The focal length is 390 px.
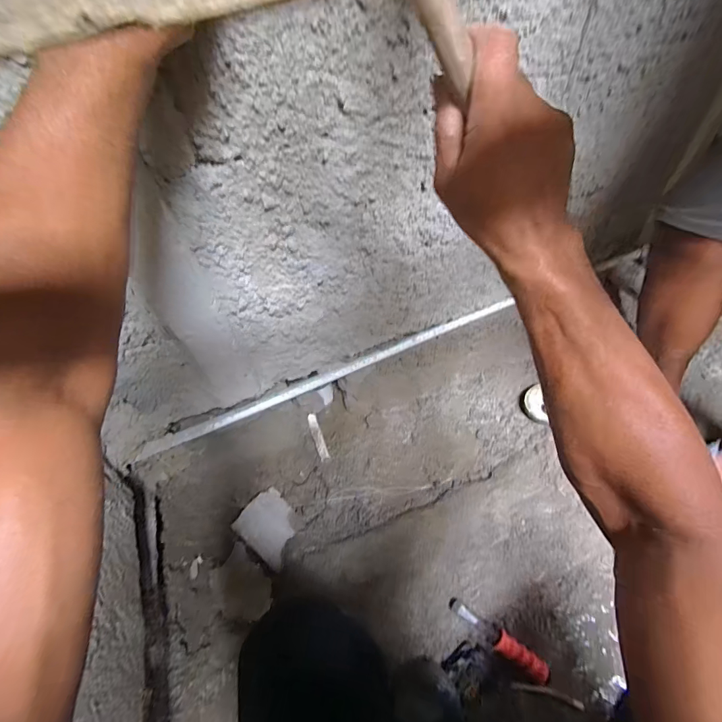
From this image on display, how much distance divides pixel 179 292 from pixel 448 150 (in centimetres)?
38.0

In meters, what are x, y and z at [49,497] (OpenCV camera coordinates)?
(-0.153, 0.067, 0.189)

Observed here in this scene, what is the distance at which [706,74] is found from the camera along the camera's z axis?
0.584 m

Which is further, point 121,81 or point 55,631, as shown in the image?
point 121,81

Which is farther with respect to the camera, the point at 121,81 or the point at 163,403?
the point at 163,403

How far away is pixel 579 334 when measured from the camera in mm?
261

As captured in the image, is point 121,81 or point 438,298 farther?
point 438,298

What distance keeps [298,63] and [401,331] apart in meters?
0.460

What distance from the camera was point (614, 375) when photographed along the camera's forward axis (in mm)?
259

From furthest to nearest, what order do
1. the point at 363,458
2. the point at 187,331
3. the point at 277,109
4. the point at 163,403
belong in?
the point at 363,458 > the point at 163,403 > the point at 187,331 > the point at 277,109

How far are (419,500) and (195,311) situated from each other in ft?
1.829

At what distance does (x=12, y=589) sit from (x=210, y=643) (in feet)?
2.115

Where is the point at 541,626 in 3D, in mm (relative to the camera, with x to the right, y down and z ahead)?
(315, 463, 675)

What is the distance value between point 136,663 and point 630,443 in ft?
2.267

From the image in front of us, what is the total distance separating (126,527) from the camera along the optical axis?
64.3 cm

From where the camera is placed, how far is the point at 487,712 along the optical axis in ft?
2.026

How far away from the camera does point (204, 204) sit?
44.9 cm

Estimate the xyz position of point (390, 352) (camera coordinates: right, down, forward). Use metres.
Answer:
(0.060, -0.017, 0.796)

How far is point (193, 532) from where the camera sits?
780mm

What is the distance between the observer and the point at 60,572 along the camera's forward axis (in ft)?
0.616

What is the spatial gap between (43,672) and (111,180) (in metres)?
0.262

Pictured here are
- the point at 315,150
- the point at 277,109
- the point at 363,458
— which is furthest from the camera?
the point at 363,458

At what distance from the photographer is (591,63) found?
505 millimetres
